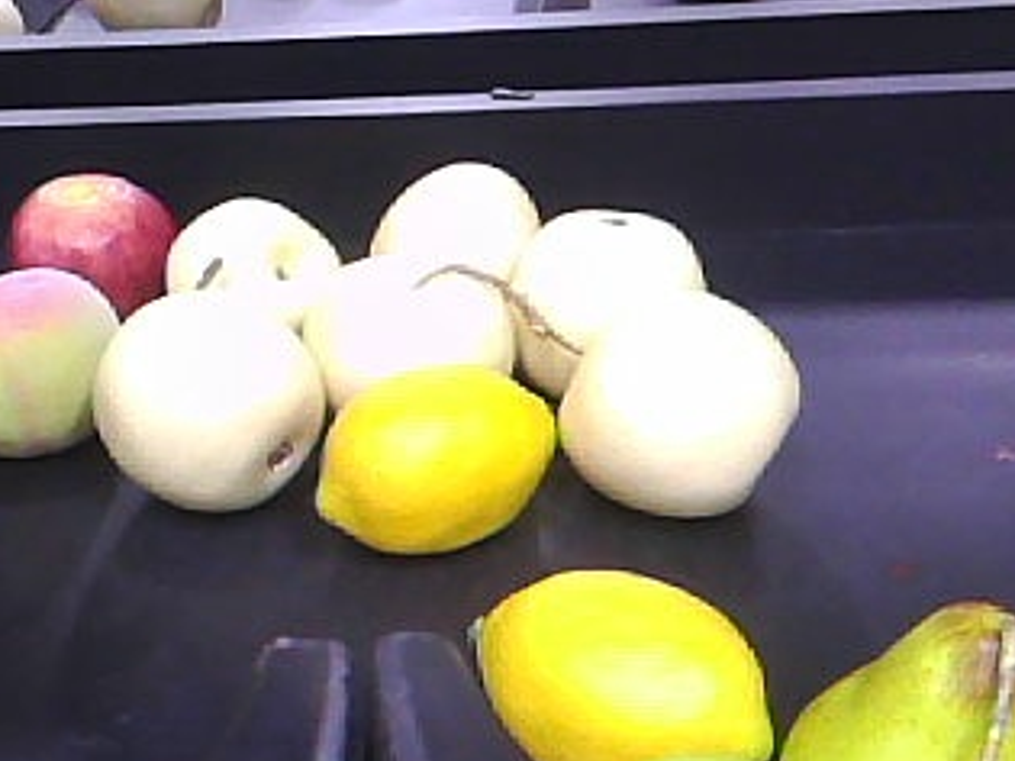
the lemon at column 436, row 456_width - 8 cm.
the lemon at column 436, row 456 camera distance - 55 cm.
